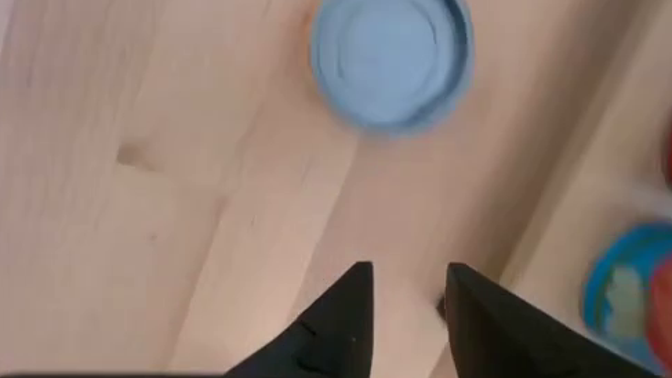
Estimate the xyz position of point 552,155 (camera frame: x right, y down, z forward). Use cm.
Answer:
(11.5, -1.8, 23.1)

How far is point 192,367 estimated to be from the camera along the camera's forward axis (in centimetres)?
22.4

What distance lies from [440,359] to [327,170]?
13.2cm

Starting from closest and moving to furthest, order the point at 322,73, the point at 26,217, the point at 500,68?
the point at 322,73
the point at 26,217
the point at 500,68

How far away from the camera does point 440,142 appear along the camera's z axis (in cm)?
21.7

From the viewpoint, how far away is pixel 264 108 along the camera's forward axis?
197mm

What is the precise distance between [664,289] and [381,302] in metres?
0.127

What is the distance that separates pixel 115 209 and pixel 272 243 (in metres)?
0.068

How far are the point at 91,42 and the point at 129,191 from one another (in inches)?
2.35

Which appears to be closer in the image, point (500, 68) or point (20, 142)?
point (20, 142)

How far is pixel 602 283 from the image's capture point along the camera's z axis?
190 millimetres

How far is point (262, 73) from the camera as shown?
193 mm

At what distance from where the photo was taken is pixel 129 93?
0.186 meters

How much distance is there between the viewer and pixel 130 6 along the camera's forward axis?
0.178 metres

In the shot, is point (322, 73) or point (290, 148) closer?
point (322, 73)

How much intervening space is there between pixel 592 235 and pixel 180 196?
0.603ft

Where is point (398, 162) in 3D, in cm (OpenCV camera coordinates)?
(3.0, -1.3, 21.6)

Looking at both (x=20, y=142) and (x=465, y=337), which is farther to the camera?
(x=20, y=142)

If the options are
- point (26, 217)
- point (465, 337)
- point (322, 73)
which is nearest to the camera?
point (465, 337)

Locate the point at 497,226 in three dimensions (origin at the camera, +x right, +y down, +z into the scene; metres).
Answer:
(0.087, 0.020, 0.236)

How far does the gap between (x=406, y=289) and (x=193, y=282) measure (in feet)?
0.349

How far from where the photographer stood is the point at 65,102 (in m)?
0.182

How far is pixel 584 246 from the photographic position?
194 millimetres
